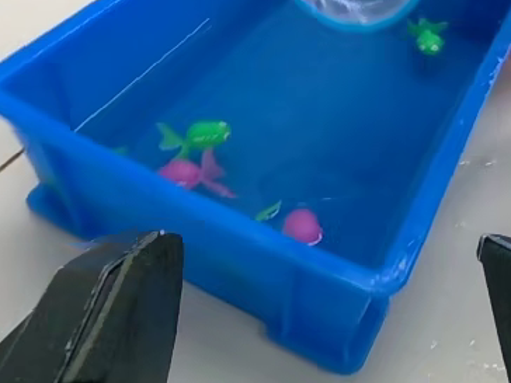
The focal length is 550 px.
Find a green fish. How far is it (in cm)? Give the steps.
Position in the image: (207, 135)
Edges: (161, 141), (227, 137)
Size in pixels = sqrt((227 - 161)^2 + (141 - 137)^2) = 66 px
Physical size ≈ 3.3 cm
Distance = focal length * physical size / size in pixels = 550 * 3.3 / 66 = 27.5 cm
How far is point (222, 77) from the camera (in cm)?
31.5
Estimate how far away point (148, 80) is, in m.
0.290
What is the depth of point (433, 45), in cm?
36.9
